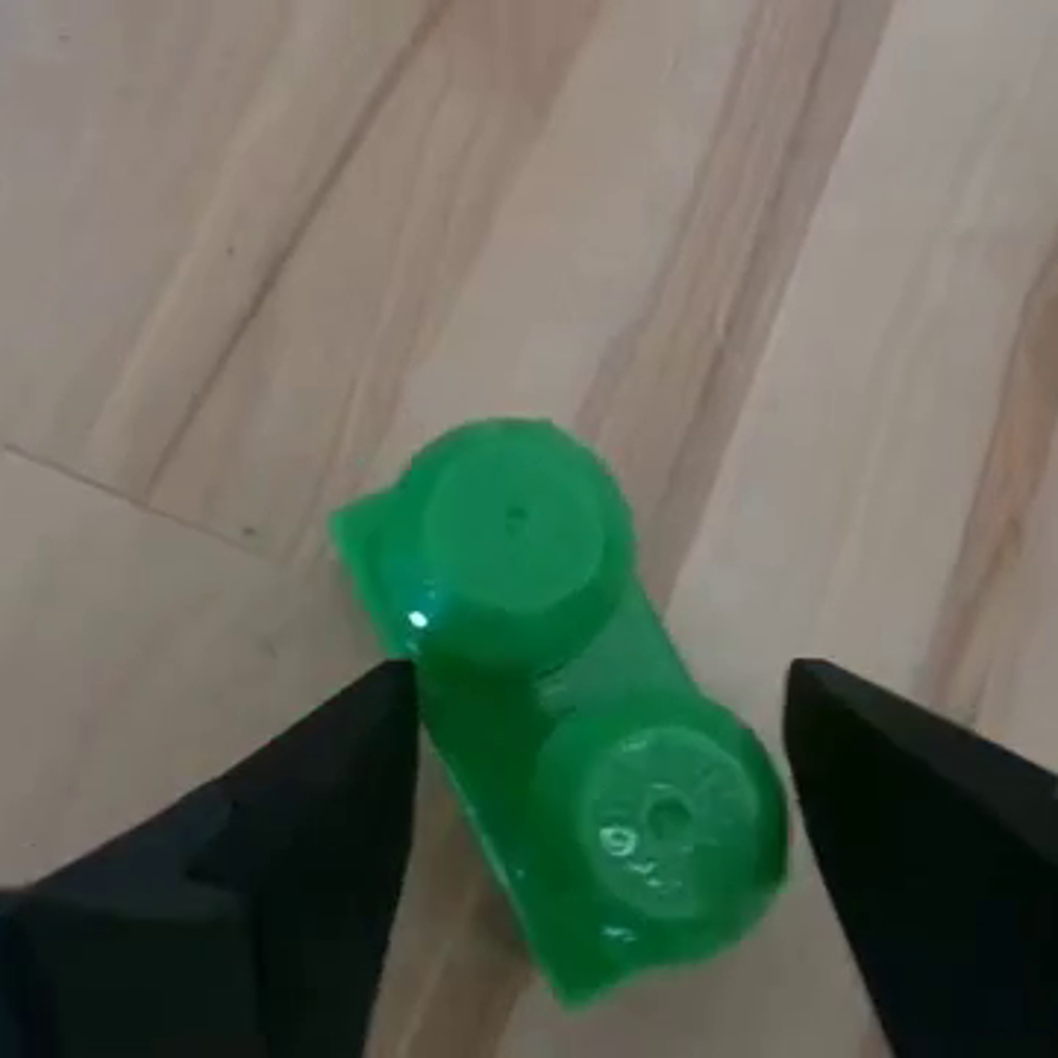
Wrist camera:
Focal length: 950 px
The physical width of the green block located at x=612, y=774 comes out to 3 centimetres.
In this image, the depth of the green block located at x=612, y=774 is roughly 9 centimetres.
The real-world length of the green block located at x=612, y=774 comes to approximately 6 centimetres.
